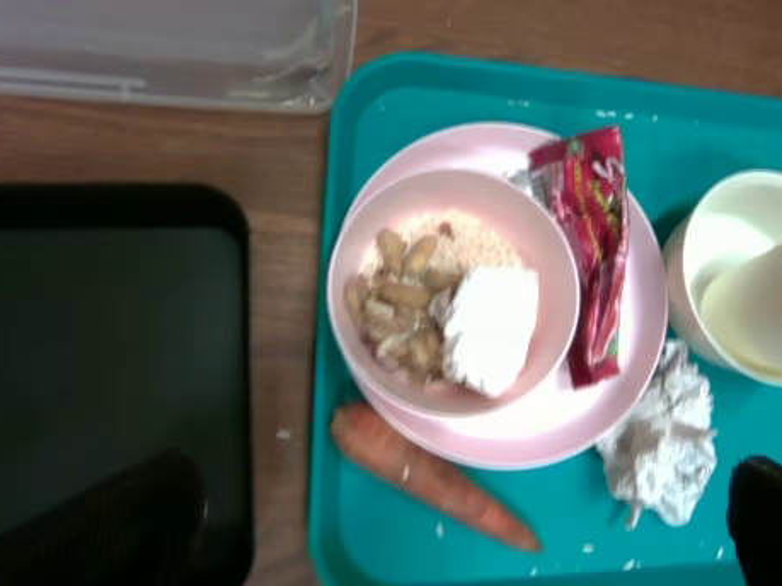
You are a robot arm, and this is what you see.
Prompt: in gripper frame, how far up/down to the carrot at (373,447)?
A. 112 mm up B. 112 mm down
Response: B

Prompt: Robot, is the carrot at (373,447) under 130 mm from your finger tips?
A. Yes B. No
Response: B

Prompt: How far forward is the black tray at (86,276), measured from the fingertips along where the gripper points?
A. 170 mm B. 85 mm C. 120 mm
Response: A

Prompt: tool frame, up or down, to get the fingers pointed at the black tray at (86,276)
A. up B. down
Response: B

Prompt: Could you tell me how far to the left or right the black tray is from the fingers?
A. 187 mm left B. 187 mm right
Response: A

